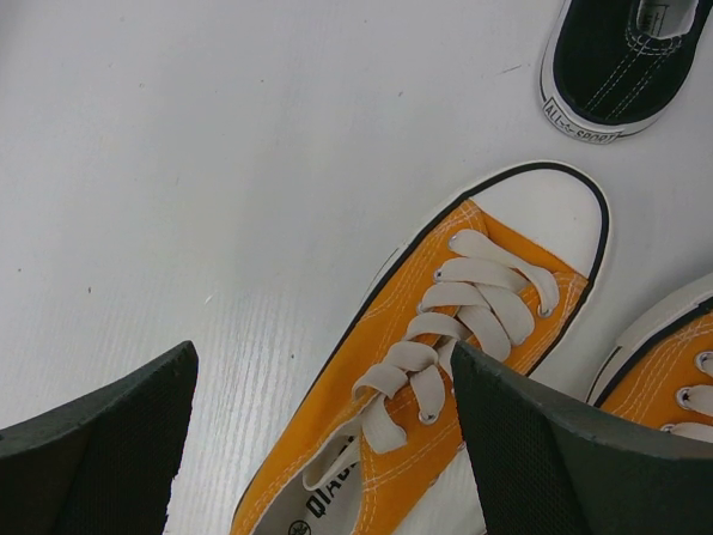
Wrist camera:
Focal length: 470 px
Measuring the gap starting at the orange shoe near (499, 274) and ending at the gripper, which direction would the ruler point, from the camera's view, right or left?
Left.
If this photo were mirrored left-to-right, would the orange shoe then appear to the left of the black canvas sneaker?
No.
If the gripper's shell got scuffed by the black canvas sneaker, which side, right or left in the camera's view, would the scuff least likely be on?
Left.
Turn the image upside down: which of the black canvas sneaker or the orange shoe would now appear lower?
The black canvas sneaker.
